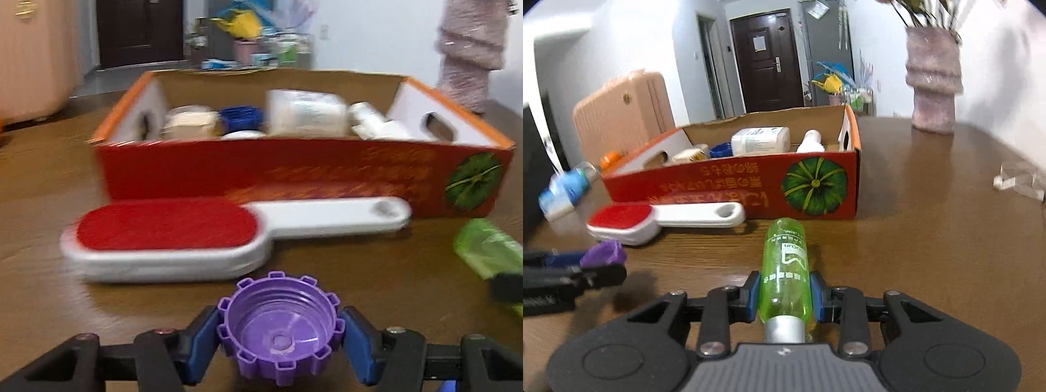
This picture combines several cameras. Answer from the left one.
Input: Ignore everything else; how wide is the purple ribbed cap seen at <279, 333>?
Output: Maybe 0.048 metres.
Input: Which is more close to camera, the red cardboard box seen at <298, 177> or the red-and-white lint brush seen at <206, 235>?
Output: Should be the red-and-white lint brush.
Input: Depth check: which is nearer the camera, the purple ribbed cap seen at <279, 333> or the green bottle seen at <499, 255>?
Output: The purple ribbed cap is nearer the lens.
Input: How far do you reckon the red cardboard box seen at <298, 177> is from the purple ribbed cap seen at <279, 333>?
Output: About 0.127 metres.
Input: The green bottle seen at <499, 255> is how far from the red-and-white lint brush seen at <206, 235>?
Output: My estimate is 0.194 metres.
